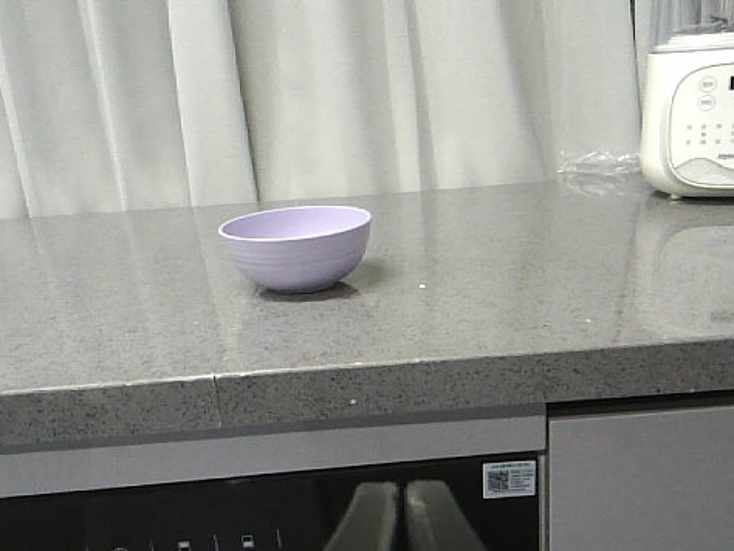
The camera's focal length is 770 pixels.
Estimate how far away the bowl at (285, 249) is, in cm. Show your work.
Real size ≈ 11.2 cm
Edge pixels: (229, 249), (364, 249)
Size in pixels = 364 - 229 = 135 px
Depth = focal length · real size / size in pixels = 770 · 11.2 / 135 = 63.9 cm
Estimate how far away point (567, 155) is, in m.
1.121
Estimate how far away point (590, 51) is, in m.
1.074
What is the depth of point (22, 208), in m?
1.108
